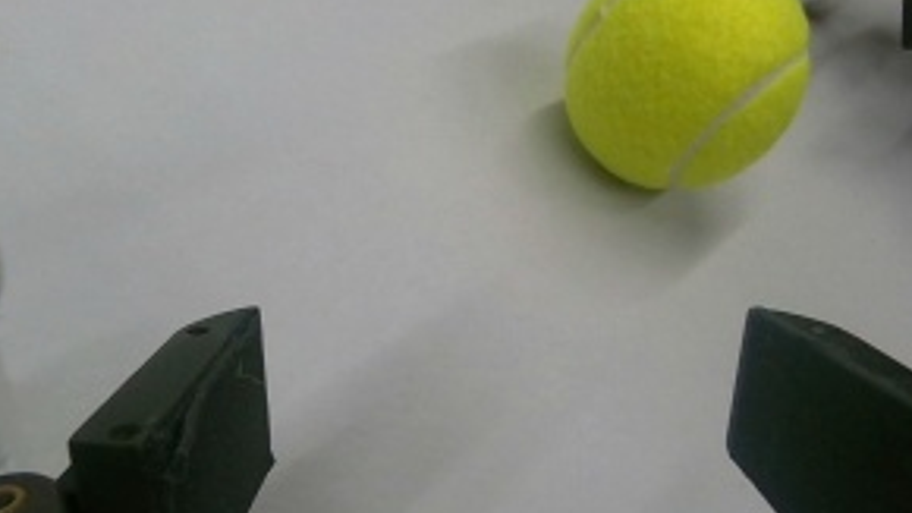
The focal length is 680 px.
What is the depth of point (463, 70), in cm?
21.7
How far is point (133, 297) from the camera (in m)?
0.144
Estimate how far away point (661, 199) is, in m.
0.218
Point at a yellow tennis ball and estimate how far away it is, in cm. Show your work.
Position in the image: (687, 73)
Opposite edges: (567, 77), (806, 77)
Size in pixels = 806 - 567 = 239 px
Physical size ~ 6.1 cm
Distance = focal length * physical size / size in pixels = 680 * 6.1 / 239 = 17.4 cm
